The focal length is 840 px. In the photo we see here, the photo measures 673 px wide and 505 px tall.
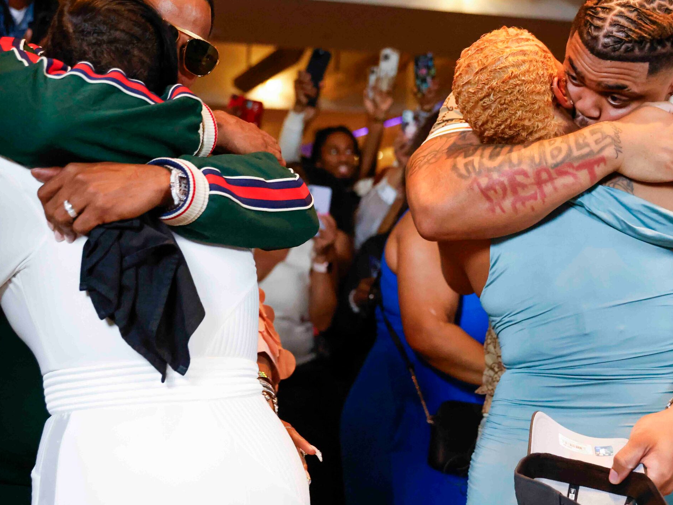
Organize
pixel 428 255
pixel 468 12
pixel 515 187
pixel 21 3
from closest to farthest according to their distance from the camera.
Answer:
pixel 515 187 → pixel 428 255 → pixel 21 3 → pixel 468 12

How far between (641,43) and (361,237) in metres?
3.03

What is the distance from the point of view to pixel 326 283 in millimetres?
3305

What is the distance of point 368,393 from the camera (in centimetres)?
251

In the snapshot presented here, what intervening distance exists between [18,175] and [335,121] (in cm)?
978

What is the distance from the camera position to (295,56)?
860 cm

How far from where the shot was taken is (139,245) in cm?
106

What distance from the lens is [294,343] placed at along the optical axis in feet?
10.5

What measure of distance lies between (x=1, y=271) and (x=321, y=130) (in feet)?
12.5

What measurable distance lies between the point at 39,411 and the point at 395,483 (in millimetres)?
1390

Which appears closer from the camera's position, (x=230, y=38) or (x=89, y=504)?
(x=89, y=504)

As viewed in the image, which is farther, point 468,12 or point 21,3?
point 468,12

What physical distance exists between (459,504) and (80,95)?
1.42 m

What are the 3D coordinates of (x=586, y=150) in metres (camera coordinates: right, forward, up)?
(0.36, 1.22, 0.15)

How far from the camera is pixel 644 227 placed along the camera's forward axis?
1233 mm

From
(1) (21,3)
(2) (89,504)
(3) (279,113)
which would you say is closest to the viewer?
(2) (89,504)

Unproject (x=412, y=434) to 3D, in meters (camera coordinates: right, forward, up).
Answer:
(0.21, 2.31, -0.50)

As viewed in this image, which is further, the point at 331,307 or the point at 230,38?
the point at 230,38

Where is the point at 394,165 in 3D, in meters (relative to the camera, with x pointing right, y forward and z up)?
(0.29, 4.13, 0.43)

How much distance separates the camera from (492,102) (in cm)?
122

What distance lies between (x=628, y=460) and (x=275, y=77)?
887 cm

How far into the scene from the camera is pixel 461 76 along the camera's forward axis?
124 centimetres

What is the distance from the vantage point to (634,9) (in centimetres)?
119
